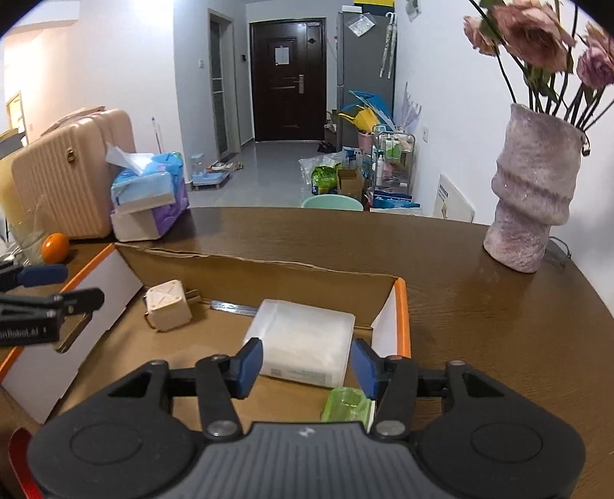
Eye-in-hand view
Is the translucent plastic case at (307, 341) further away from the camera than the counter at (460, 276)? No
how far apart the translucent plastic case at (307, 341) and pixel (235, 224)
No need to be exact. Approximately 30 cm.
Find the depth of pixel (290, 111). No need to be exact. Roughly 396 cm from the viewpoint.
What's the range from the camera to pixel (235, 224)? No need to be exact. That's 46 cm.
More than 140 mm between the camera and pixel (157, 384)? No
